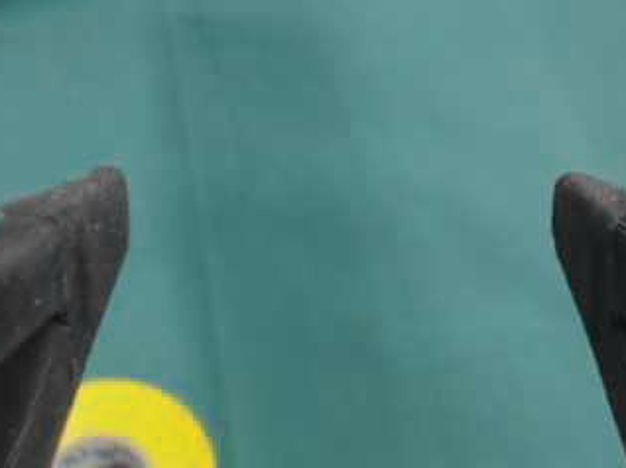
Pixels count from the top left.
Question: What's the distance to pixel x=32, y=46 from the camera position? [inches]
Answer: Roughly 21.4 in from the viewpoint.

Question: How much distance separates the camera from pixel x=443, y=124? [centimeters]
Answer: Pixel x=443, y=124 sits about 51.3 cm away.

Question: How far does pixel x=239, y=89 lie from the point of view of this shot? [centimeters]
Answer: It's 52.6 cm away.

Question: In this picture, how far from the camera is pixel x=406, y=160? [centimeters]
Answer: Around 50.2 cm.

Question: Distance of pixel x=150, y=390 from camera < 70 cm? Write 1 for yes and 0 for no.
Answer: 1

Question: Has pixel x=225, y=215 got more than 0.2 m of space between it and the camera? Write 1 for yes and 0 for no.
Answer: 1

